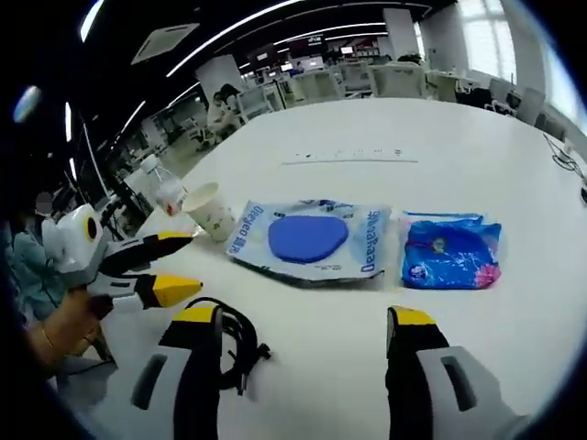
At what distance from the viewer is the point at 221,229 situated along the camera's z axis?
28.8cm

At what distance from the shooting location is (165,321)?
219 mm

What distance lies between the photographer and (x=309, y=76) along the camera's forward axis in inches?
56.99

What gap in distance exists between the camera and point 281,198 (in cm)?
34.1

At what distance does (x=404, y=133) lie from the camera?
0.402 meters

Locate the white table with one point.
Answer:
(477, 156)

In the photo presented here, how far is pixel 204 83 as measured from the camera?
4.052m

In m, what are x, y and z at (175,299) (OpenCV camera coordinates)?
(-0.117, 0.070, 0.141)

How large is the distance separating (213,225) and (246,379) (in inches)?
8.69

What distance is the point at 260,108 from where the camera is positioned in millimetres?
2564

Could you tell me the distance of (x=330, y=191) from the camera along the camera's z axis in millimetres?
319

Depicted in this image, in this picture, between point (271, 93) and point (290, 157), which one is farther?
point (271, 93)

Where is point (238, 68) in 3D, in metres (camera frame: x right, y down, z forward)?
(-1.851, -4.579, 4.102)

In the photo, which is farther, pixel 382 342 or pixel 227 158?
pixel 227 158

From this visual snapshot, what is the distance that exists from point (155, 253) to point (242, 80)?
623.5 cm

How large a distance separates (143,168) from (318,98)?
1864 mm

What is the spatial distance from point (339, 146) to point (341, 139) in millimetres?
39

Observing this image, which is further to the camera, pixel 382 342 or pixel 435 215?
pixel 435 215
